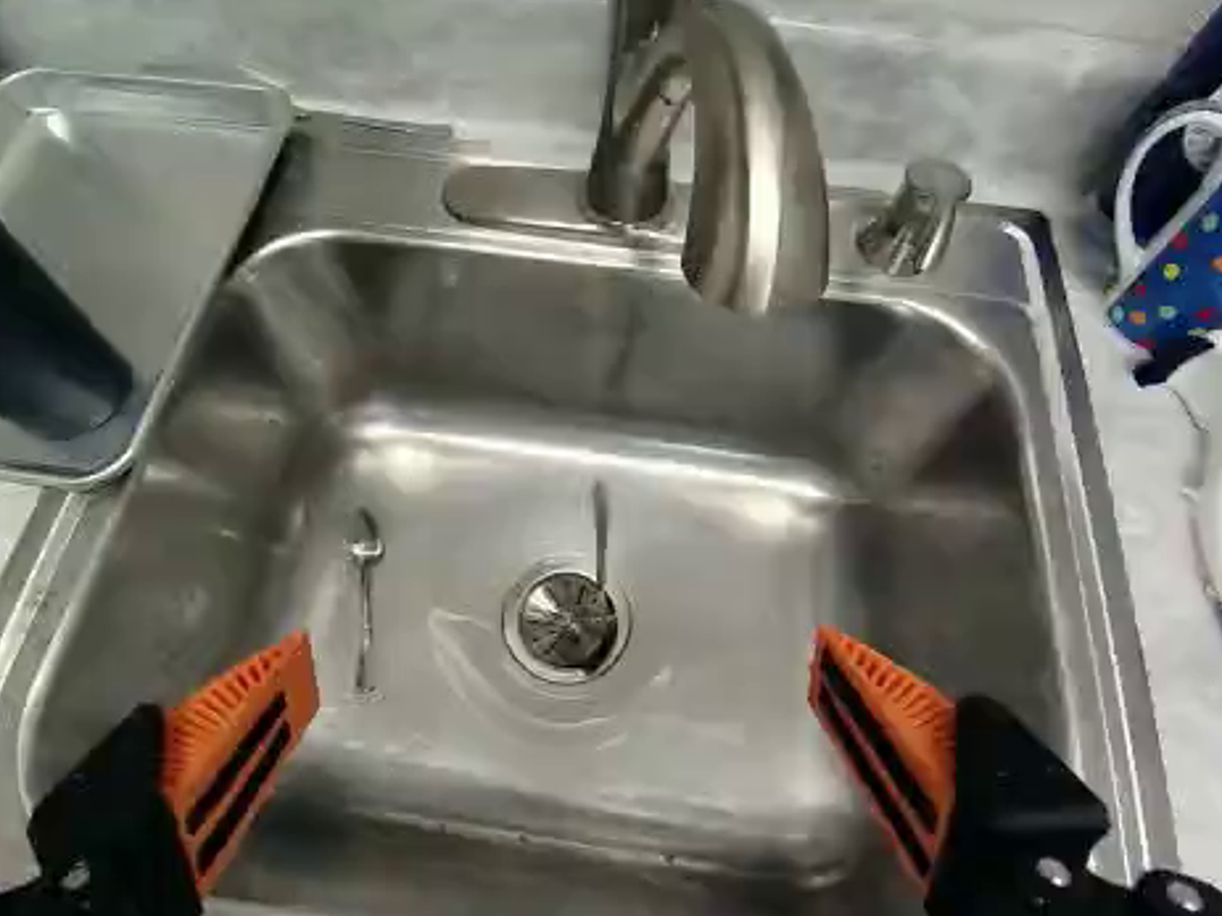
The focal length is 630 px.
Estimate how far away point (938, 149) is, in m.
0.459
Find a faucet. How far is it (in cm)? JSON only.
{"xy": [748, 157], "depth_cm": 20.7}
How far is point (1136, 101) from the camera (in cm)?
41.0
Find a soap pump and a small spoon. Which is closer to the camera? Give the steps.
Soap pump: at (914, 220), depth ~ 41.0 cm
Small spoon: at (365, 592), depth ~ 56.3 cm
Compare the depths: 41.0 < 56.3
Closer: soap pump
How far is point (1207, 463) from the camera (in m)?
0.382
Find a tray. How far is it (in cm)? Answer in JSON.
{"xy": [162, 146], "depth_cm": 48.1}
